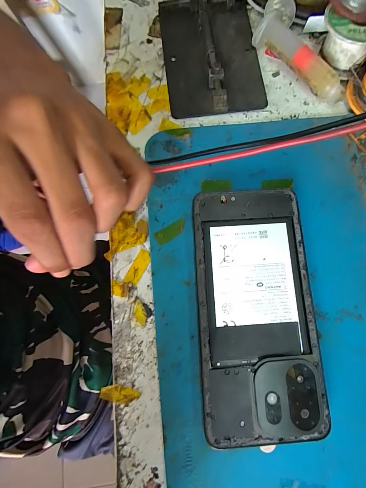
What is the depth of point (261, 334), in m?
0.153
